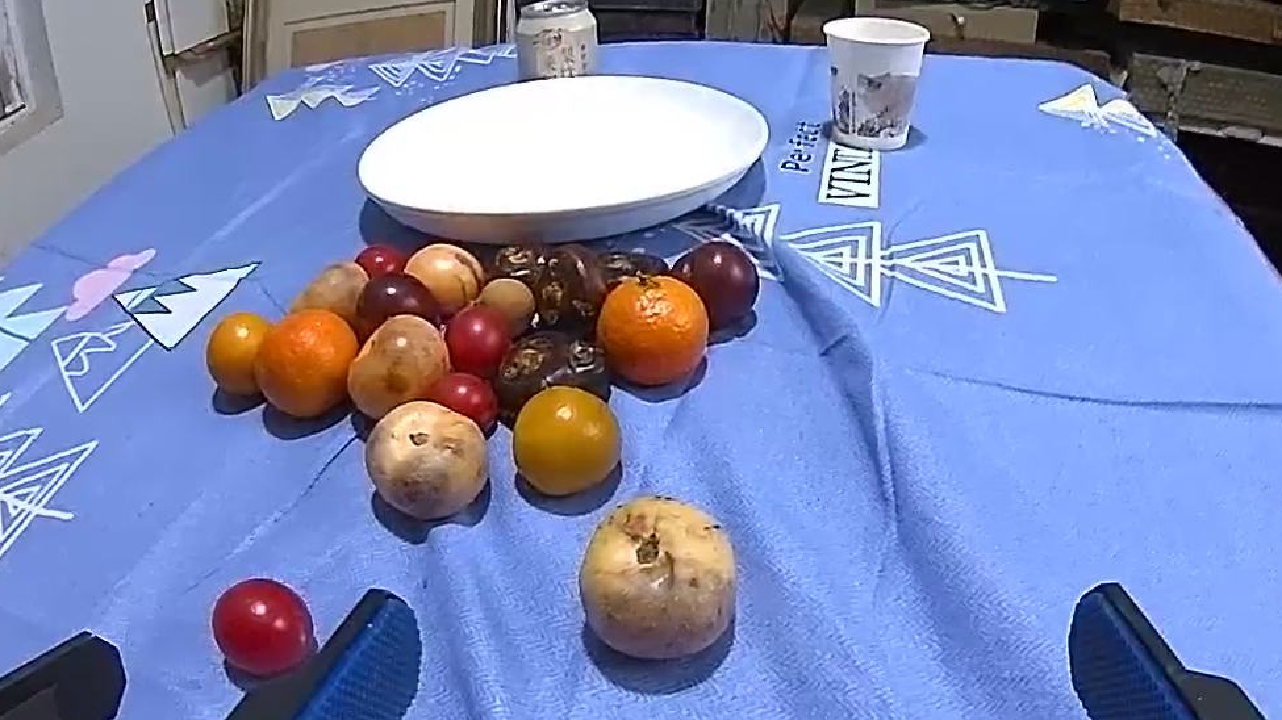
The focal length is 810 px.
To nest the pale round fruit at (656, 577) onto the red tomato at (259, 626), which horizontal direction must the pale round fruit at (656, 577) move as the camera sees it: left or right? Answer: Left.
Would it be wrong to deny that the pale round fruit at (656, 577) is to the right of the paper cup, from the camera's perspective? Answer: No.
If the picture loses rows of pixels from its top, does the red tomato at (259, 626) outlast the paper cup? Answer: Yes.
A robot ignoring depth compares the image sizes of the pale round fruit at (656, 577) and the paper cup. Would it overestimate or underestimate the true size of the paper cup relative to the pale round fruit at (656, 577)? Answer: Underestimate.
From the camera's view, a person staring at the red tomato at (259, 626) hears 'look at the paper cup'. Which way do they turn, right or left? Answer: Right.
